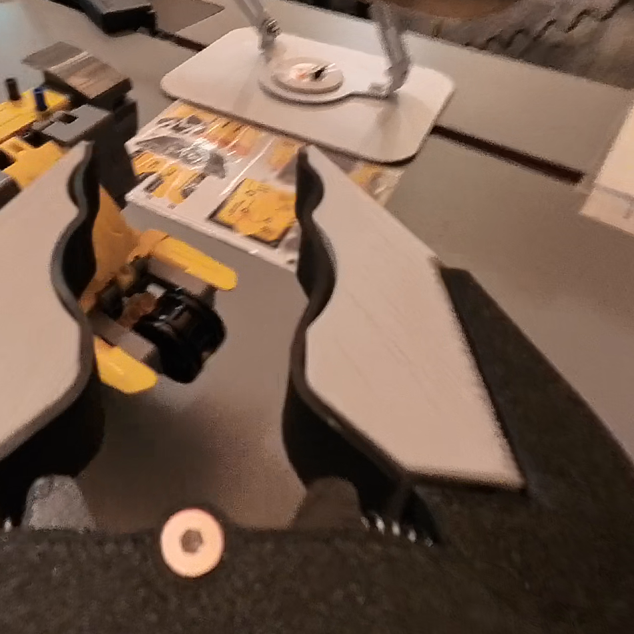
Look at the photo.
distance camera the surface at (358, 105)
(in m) Estimated at 0.439 m.
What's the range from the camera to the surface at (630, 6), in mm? Looks like 2771 mm.
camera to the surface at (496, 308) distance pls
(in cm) 9.4 cm from the camera.
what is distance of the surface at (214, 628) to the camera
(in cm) I'd say 5.3 cm.
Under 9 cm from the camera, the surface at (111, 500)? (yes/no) no
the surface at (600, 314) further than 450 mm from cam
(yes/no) no
